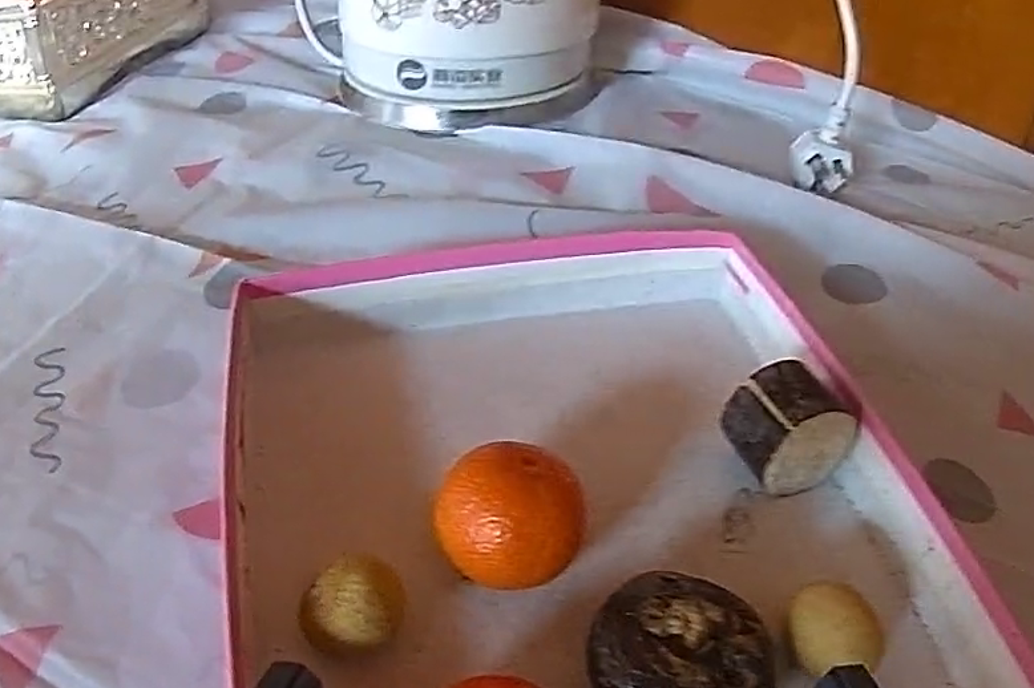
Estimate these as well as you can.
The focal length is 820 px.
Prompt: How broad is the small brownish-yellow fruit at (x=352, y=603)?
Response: 0.026 m

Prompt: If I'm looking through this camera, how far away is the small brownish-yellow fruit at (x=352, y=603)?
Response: 0.182 m

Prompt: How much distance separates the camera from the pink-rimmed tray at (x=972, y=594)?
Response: 0.197 m

